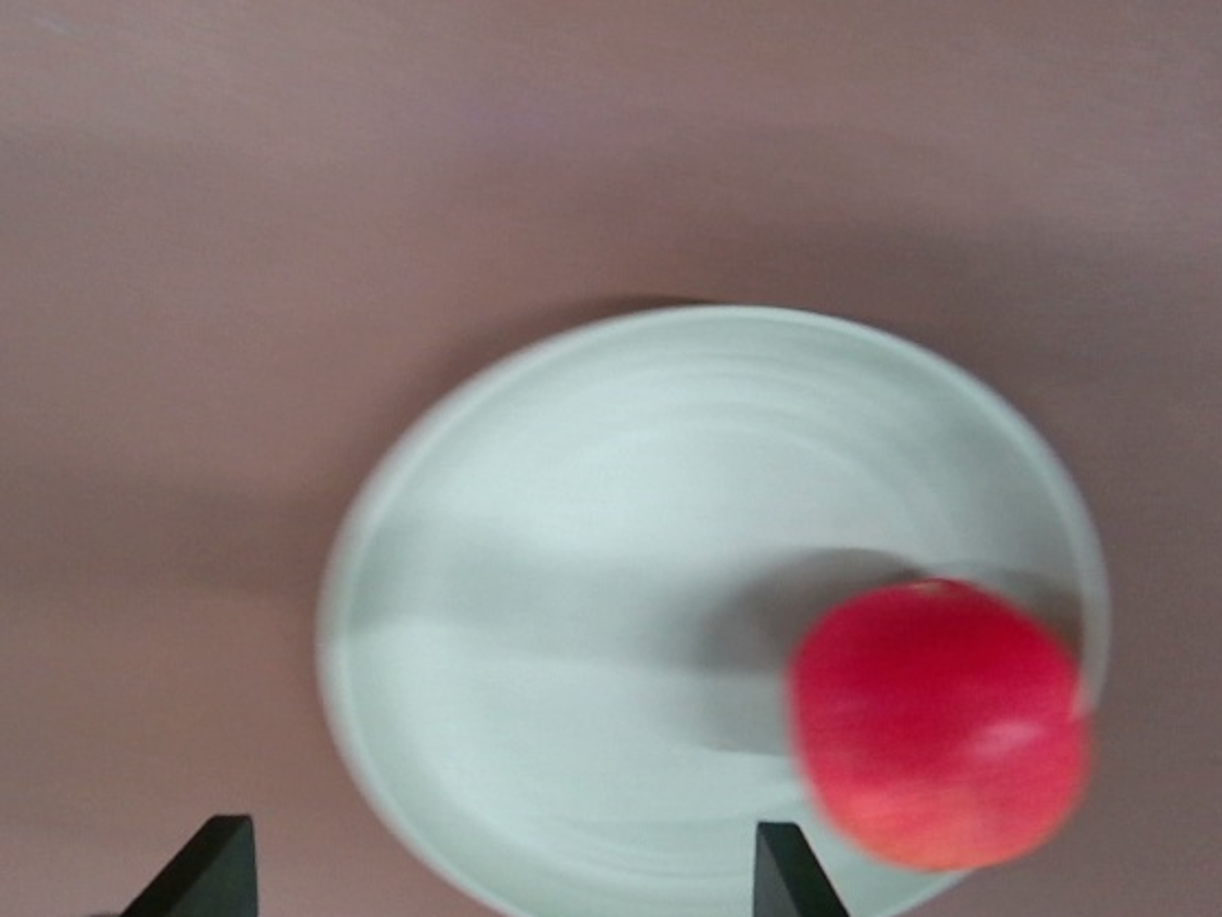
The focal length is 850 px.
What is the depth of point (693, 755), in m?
0.289
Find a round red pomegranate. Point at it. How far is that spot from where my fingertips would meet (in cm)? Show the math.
Where the fingertips would meet: pixel (512, 841), depth ≈ 16.4 cm
Round red pomegranate: pixel (941, 726), depth ≈ 20.4 cm
Forward = object depth - fingertip depth = 20.4 - 16.4 = 4.0 cm
Right of the fingertips ≈ 10.1 cm
Down from the fingertips ≈ -1.3 cm
Distance = sqrt(forward^2 + right^2 + down^2) = sqrt(4.0^2 + 10.1^2 + (-1.3)^2) = 10.9 cm
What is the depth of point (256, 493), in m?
0.261
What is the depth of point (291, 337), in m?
0.241
